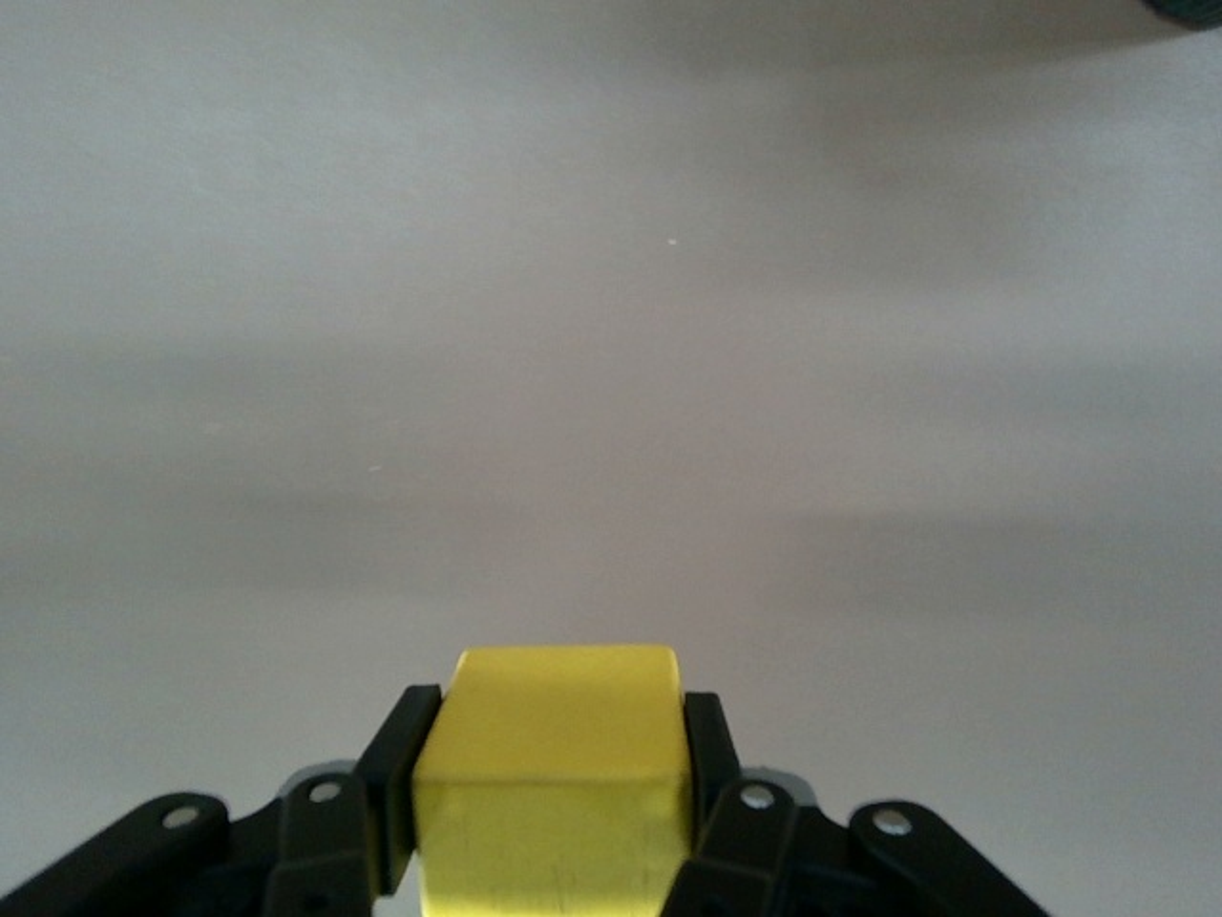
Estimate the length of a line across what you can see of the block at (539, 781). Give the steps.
True size ≈ 4.7 cm
Opposite edges: (413, 781), (692, 781)
Apparent size = 692 - 413 = 279 px
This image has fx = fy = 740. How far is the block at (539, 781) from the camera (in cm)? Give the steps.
Depth = focal length * true size / apparent size = 740 * 4.7 / 279 = 12.5 cm
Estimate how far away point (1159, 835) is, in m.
0.45
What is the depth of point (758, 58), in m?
0.34
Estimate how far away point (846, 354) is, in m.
0.38
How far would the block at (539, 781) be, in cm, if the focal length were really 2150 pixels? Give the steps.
Depth = focal length * true size / apparent size = 2150 * 4.7 / 279 = 36.2 cm
